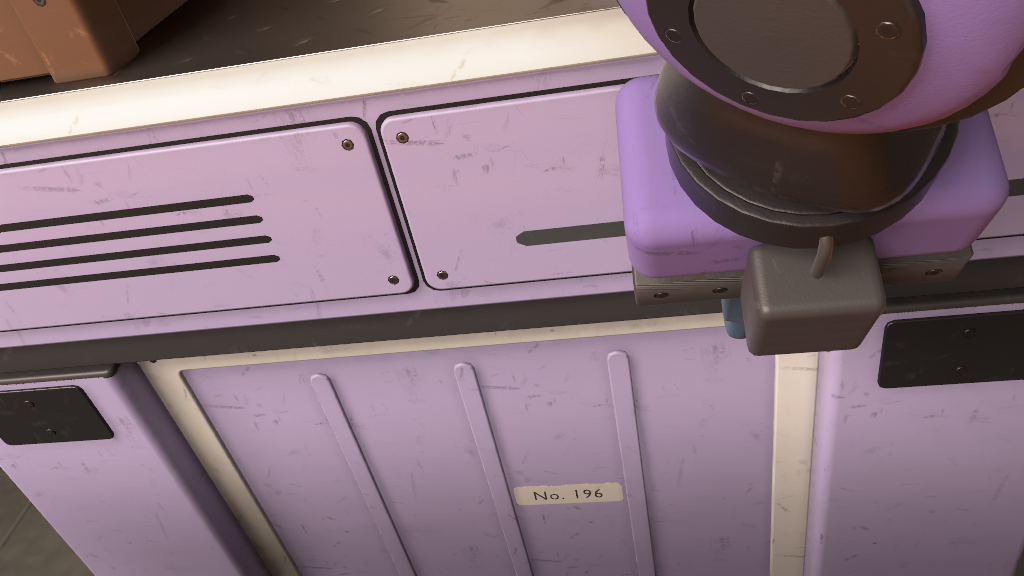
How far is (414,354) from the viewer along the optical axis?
43.8 cm

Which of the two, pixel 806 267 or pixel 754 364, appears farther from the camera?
pixel 754 364

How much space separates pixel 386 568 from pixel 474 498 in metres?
0.11

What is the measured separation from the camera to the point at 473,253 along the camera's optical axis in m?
0.36

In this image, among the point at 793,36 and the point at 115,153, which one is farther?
the point at 115,153

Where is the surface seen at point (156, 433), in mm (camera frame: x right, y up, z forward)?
(-212, -87, 469)

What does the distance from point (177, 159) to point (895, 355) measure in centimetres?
34.2

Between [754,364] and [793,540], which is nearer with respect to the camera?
[754,364]

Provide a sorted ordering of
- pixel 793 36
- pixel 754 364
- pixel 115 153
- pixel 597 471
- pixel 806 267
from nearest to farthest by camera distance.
pixel 793 36 < pixel 806 267 < pixel 115 153 < pixel 754 364 < pixel 597 471

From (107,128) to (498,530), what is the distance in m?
0.34

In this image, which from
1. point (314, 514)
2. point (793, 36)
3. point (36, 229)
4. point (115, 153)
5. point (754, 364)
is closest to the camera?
point (793, 36)

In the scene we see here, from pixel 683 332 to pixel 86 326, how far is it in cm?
31.3

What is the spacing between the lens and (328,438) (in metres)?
0.49

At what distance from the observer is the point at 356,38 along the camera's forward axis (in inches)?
13.03

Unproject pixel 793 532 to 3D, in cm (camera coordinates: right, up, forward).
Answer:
(18.0, -15.6, 50.1)

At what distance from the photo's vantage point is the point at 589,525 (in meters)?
0.52

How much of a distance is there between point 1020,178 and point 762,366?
0.15 metres

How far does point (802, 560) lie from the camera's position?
51.9 centimetres

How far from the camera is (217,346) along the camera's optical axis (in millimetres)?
418

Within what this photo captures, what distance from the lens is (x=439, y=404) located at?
461mm

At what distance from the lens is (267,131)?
1.088 feet

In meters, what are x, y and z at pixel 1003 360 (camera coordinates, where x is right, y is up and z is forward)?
(0.233, -0.034, 0.373)

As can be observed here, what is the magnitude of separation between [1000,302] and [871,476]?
0.417ft
